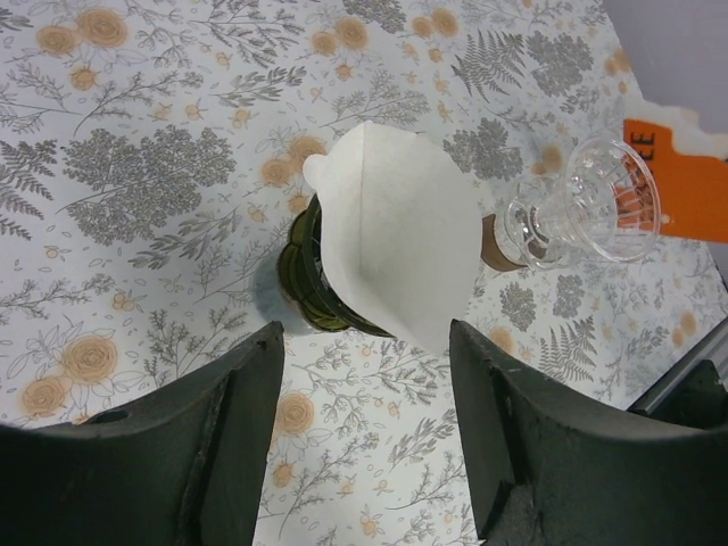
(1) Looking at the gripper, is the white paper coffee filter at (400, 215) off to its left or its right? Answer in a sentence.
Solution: The answer is right.
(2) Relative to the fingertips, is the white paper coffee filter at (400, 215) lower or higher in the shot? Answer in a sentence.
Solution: In the shot, the white paper coffee filter at (400, 215) appears higher than the fingertips.
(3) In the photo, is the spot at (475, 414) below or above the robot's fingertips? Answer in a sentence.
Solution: In the photo, the spot at (475, 414) is below the robot's fingertips.
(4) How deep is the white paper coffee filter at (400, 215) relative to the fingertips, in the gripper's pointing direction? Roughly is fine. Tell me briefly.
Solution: Still 9 cm.
